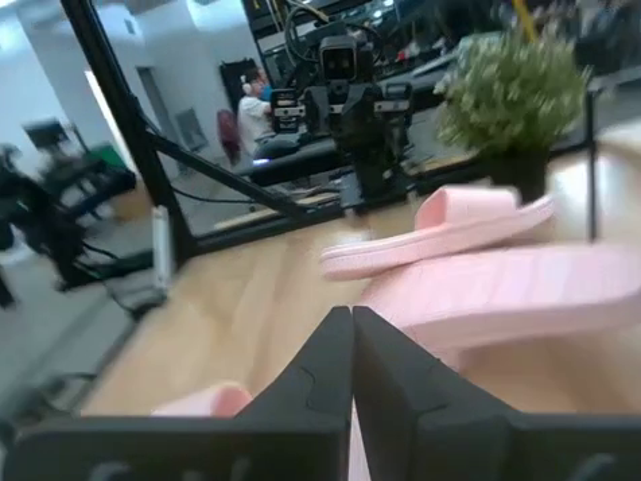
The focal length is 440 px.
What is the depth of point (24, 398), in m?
0.41
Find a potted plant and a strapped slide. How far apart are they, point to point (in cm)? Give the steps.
Potted plant: pixel (513, 85), depth ≈ 48.1 cm
Strapped slide: pixel (496, 297), depth ≈ 30.6 cm
Offset across the image ≈ 23.3 cm
Depth offset = 48.1 - 30.6 = 17.5 cm
Straight-line distance = sqrt(offset across the image^2 + depth offset^2) = sqrt(23.3^2 + 17.5^2) = 29.1 cm
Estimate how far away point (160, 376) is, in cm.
47.1
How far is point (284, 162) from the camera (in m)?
1.11
